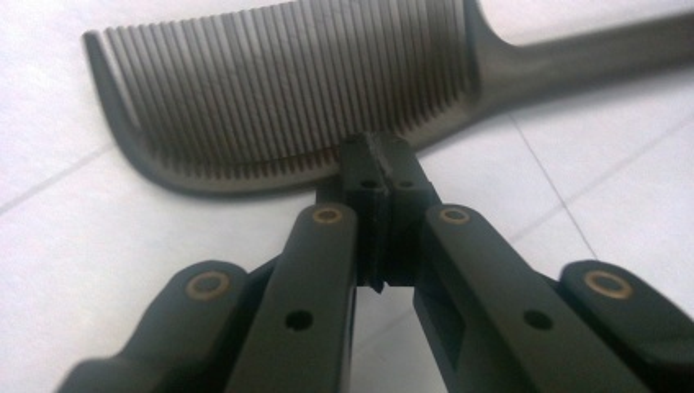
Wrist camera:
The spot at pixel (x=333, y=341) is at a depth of 5.0 cm.
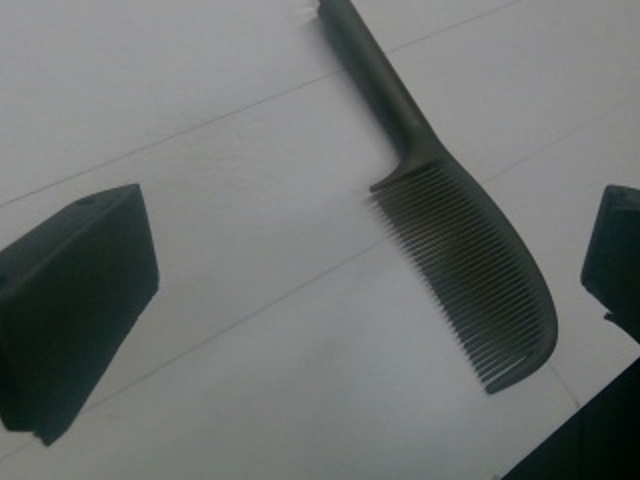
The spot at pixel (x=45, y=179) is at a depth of 19.4 cm.
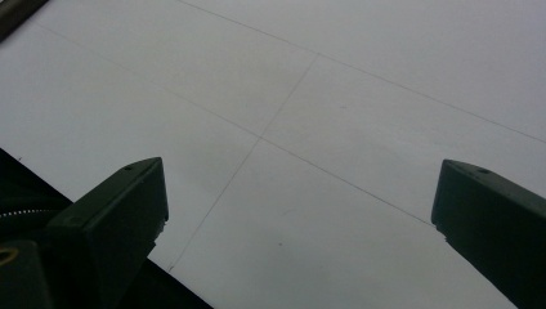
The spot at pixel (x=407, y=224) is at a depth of 17.6 cm.
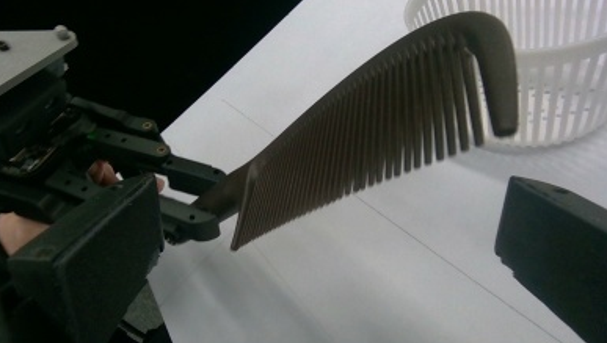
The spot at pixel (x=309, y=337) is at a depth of 24.2 cm.
